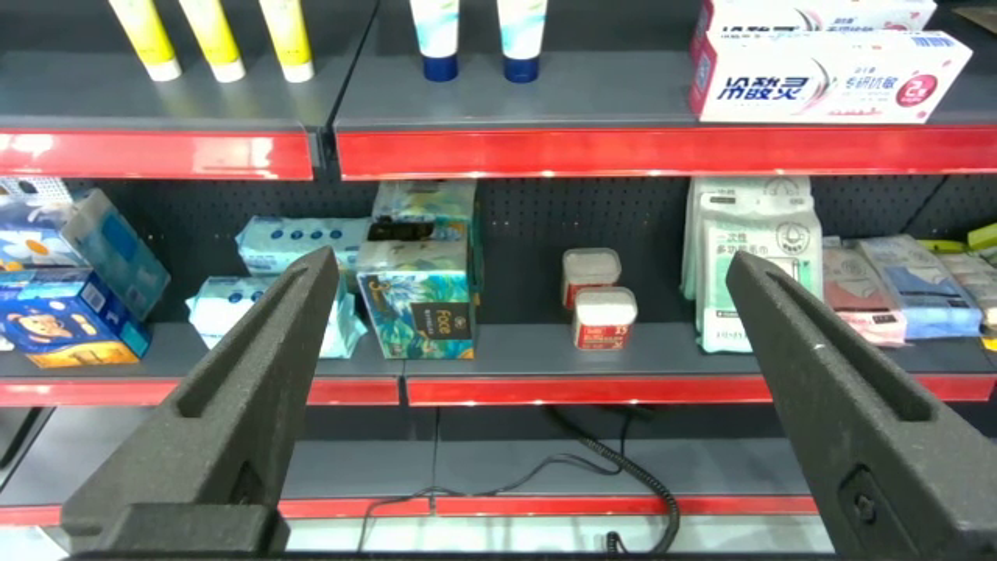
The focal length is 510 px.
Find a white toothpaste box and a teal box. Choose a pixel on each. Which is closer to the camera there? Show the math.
White toothpaste box: pixel (838, 78), depth: about 40.2 cm
Teal box: pixel (410, 271), depth: about 59.4 cm
Comparison: 40.2 < 59.4
Answer: white toothpaste box
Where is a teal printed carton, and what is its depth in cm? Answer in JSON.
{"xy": [70, 326], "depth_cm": 66.7}
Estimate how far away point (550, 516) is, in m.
1.00
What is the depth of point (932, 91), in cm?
40.8
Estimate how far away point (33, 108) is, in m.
0.43
